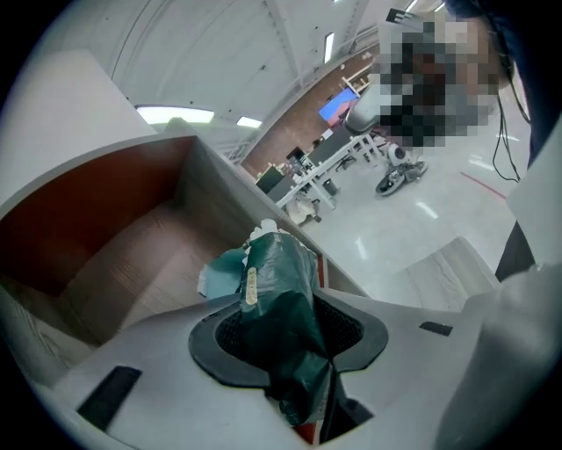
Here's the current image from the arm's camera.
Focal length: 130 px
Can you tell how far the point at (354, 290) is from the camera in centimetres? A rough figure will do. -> 26
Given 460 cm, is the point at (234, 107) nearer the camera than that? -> yep
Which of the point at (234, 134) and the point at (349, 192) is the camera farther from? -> point at (234, 134)
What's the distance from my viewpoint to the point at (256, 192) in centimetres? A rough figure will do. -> 18
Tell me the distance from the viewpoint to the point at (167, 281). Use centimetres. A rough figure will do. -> 14
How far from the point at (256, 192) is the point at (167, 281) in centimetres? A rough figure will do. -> 18
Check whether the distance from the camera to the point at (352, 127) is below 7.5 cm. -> nope
